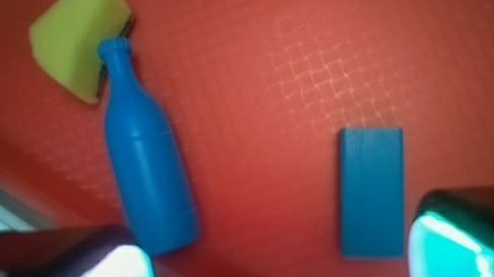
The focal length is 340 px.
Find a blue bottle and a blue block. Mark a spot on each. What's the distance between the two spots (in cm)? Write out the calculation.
Blue bottle: pixel (145, 155), depth ≈ 16.4 cm
Blue block: pixel (371, 192), depth ≈ 16.9 cm
Difference across the image ≈ 11.1 cm
Depth difference = 16.9 − 16.4 = 0.5 cm
Total distance = √(difference across the image² + depth difference²) = √(11.1² + 0.5²) = 11.1 cm
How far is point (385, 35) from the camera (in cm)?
19.0
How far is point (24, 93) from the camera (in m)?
0.197
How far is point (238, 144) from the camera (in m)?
0.186
